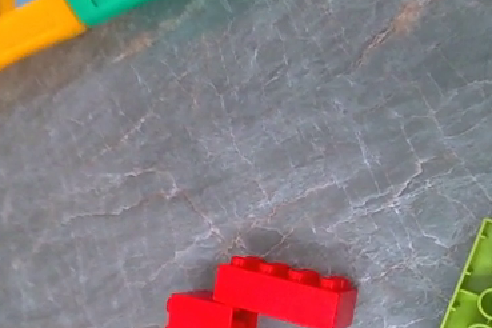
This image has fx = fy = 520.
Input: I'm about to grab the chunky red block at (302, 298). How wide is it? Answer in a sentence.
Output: That'd be about 2.5 centimetres.
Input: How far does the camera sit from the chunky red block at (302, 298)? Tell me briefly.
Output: About 24.2 centimetres.
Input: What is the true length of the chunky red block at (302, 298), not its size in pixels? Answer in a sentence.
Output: I'd guess 6.9 centimetres.
